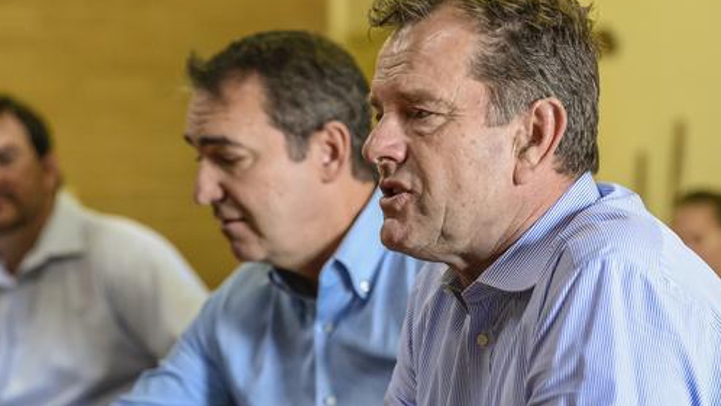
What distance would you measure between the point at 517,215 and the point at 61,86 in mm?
12633

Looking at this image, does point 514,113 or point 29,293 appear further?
point 29,293

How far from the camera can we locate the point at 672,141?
1063cm

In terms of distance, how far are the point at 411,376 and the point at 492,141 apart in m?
0.51

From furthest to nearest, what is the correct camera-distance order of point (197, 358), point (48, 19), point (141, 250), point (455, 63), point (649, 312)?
point (48, 19) > point (141, 250) > point (197, 358) > point (455, 63) > point (649, 312)

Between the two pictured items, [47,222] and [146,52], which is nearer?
[47,222]

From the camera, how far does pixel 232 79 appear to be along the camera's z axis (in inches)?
165

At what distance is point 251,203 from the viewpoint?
4.18 meters

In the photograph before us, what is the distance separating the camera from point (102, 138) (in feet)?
50.0

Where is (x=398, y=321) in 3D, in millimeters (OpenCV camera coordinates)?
(54, 166, 3920)

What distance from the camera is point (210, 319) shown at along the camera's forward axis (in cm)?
439

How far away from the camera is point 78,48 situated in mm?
15244

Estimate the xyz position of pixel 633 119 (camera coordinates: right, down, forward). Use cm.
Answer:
(109, -33, 1112)

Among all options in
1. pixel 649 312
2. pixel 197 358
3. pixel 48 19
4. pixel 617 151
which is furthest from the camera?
pixel 48 19

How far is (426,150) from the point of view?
2699 millimetres

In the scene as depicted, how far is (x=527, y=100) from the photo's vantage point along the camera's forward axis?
266cm

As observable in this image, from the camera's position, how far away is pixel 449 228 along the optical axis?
2.70 meters

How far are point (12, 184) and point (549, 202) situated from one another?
386cm

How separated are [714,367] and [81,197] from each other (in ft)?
42.9

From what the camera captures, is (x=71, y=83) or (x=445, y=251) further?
(x=71, y=83)

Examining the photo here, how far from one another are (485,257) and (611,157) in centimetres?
862

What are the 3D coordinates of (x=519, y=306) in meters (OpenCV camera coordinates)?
(0.15, 0.10, 2.57)

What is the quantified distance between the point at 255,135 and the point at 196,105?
0.42 feet
